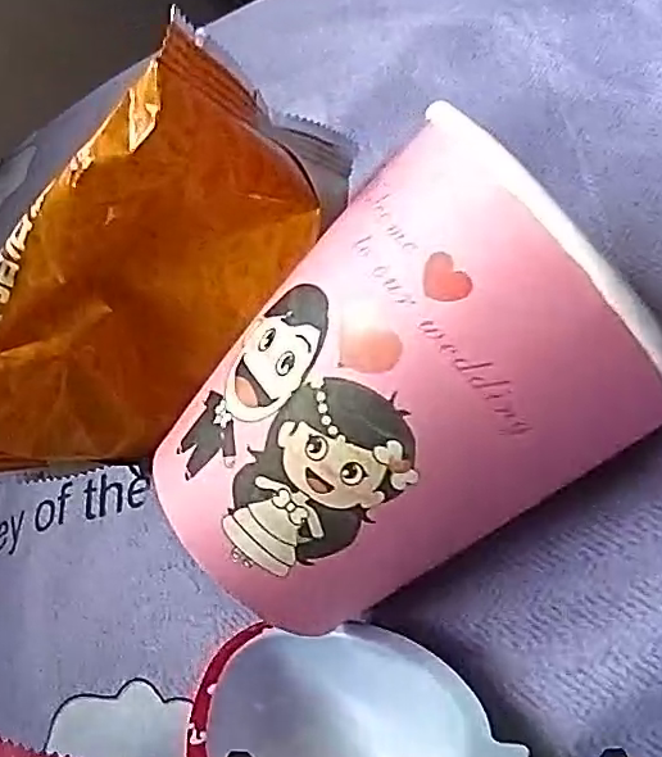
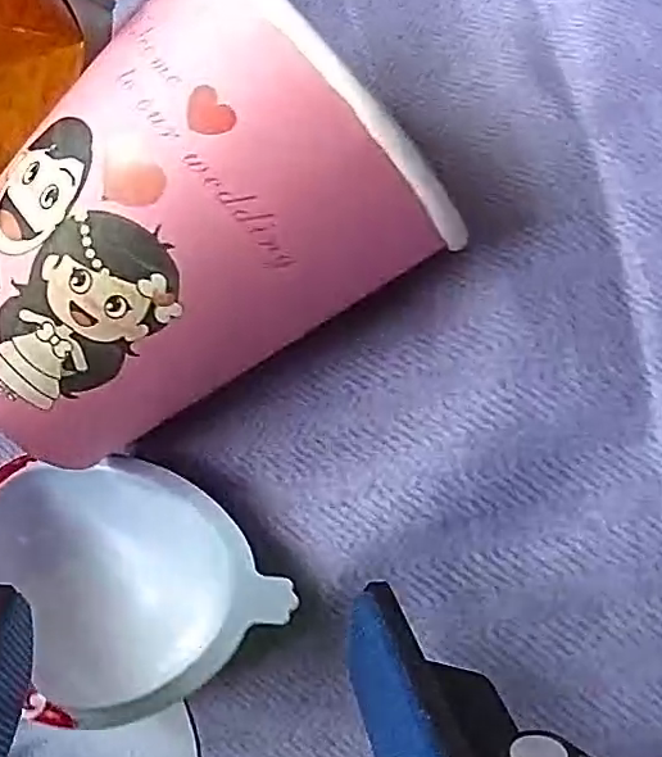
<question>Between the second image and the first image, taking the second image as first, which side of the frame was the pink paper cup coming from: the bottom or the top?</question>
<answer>The top.</answer>
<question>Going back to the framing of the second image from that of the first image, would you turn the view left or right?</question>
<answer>Right.</answer>
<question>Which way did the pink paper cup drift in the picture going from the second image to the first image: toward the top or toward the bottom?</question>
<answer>Toward the bottom.</answer>
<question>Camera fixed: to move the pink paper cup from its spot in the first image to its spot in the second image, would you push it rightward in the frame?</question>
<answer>No.</answer>
